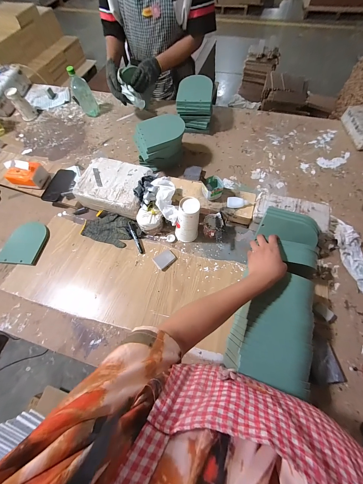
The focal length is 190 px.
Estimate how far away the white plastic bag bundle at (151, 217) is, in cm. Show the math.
Endpoints: (153, 204), (153, 235)
Actual size ≈ 11.2 cm
Size in the image = 235 - 204 = 31 px
Distance = focal length * actual size / size in the image = 190 * 11.2 / 31 = 68.6 cm
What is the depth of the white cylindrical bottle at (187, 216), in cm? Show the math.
Endpoints: (189, 196), (185, 242)
Actual size ≈ 15.5 cm
Size in the image = sqrt((189 - 185)^2 + (242 - 196)^2) = 46 px
Distance = focal length * actual size / size in the image = 190 * 15.5 / 46 = 64.0 cm
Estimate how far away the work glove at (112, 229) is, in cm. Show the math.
Endpoints: (86, 221), (141, 238)
Actual size ≈ 21.7 cm
Size in the image = sqrt((141 - 86)^2 + (238 - 221)^2) = 58 px
Distance = focal length * actual size / size in the image = 190 * 21.7 / 58 = 71.1 cm
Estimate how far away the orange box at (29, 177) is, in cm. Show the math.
Endpoints: (6, 170), (49, 177)
Actual size ≈ 18.1 cm
Size in the image = sqrt((49 - 6)^2 + (177 - 170)^2) = 44 px
Distance = focal length * actual size / size in the image = 190 * 18.1 / 44 = 78.2 cm
